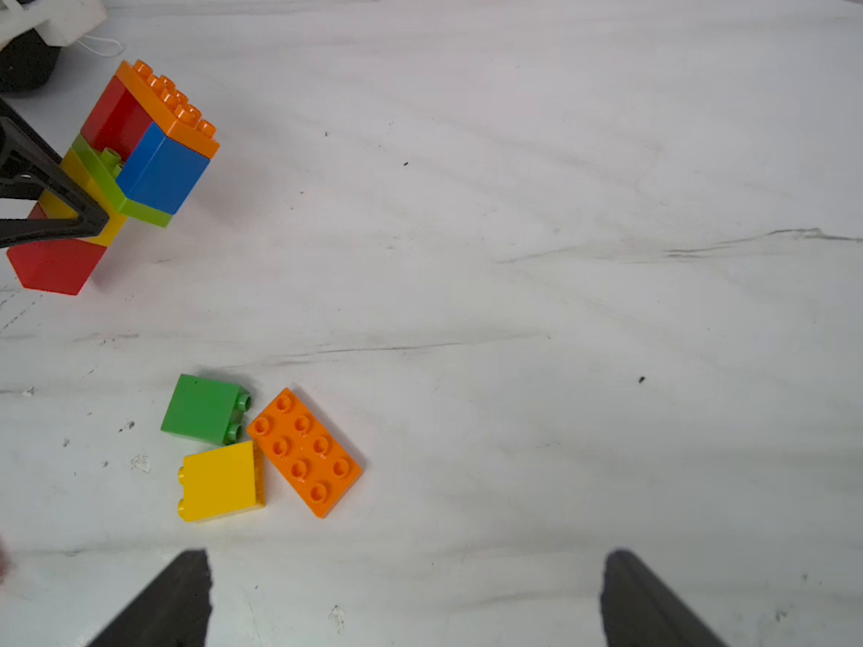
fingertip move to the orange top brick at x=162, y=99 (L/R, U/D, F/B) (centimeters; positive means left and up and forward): [13.3, 6.1, 22.3]
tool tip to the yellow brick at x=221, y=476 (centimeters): 19.8
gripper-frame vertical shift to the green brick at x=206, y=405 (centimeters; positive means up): -8.5
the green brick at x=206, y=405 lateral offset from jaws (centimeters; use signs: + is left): 11.4
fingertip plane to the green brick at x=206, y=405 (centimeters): 16.5
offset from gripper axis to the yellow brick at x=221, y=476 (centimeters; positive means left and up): [9.9, -10.6]
